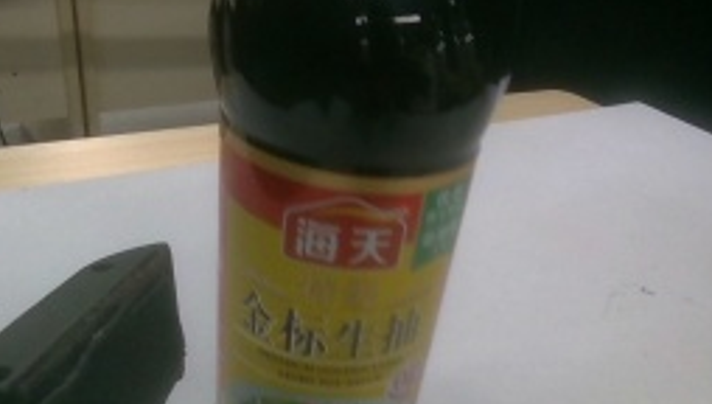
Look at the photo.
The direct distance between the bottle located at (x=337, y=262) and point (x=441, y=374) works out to 5.9in.
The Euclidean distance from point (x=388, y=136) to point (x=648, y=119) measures 23.7in.
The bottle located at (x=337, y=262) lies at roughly 5.1in from the camera.
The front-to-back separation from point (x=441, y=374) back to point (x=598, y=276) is 3.4in.
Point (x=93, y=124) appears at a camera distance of 58.9in.
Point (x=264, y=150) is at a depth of 4.9in.
